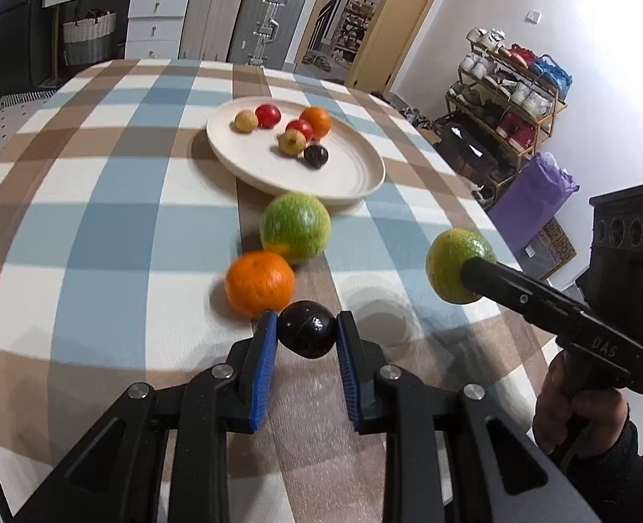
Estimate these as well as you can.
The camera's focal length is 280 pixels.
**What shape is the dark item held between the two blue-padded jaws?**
Round, like a ball

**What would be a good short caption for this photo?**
Robot gripper picking up fruit at a table

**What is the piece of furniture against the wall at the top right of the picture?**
A shoe rack

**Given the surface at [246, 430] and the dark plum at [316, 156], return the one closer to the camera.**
the surface at [246, 430]

